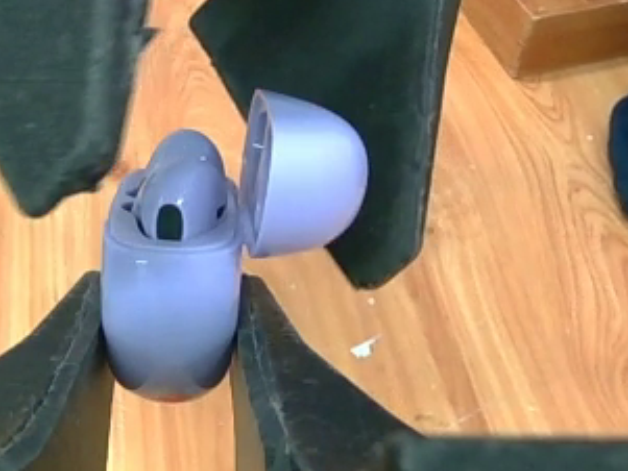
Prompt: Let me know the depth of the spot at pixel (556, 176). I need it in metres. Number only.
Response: 0.486

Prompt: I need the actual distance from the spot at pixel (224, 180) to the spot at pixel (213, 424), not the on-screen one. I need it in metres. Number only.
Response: 0.274

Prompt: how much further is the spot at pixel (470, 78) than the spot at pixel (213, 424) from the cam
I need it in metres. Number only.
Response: 0.158

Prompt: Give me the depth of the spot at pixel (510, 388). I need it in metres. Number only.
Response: 0.400

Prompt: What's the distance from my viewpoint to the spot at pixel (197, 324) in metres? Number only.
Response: 0.110

